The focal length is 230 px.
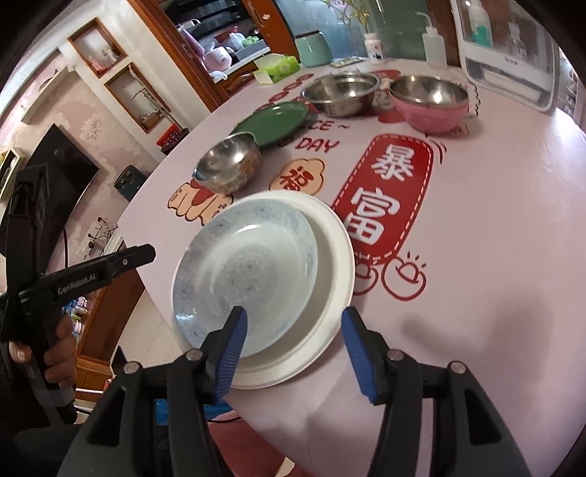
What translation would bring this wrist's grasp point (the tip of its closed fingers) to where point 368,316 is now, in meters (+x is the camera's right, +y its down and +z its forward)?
(0.063, 0.018, 0.052)

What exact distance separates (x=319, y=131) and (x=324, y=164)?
0.09 meters

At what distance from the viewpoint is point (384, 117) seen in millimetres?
301

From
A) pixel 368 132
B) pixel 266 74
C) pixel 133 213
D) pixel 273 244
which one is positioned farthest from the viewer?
pixel 266 74

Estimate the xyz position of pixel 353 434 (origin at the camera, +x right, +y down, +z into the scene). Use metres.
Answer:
(0.049, 0.149, 0.135)

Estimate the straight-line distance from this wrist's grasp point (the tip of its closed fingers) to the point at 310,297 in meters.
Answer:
0.07

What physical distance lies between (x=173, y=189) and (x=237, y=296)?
1.153ft

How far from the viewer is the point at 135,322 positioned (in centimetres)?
139.3

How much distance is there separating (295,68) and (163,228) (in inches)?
26.37

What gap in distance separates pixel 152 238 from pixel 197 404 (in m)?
0.42

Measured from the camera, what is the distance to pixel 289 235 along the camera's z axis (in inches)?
9.64

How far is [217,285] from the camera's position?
0.845 ft

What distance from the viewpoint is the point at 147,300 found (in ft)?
4.74

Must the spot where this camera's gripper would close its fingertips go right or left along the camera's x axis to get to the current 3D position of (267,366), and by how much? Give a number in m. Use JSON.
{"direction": "left", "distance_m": 0.025}

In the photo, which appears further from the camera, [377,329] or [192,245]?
[192,245]

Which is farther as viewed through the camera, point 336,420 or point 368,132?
point 368,132

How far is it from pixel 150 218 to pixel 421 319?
53.1 centimetres

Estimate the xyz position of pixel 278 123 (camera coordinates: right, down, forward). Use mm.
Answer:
(-31, -253, 388)

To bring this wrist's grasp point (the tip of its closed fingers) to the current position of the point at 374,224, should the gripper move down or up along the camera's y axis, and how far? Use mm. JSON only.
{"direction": "up", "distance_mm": 66}

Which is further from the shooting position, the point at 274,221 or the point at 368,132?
the point at 368,132

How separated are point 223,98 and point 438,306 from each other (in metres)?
1.66

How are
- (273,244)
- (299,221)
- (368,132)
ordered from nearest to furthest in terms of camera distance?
(299,221)
(273,244)
(368,132)

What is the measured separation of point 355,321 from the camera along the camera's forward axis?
102 millimetres

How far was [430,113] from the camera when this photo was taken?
202 mm

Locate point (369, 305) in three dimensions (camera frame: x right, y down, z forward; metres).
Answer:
(0.066, 0.046, 0.185)

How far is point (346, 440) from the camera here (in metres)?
0.13

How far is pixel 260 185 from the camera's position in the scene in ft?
1.04
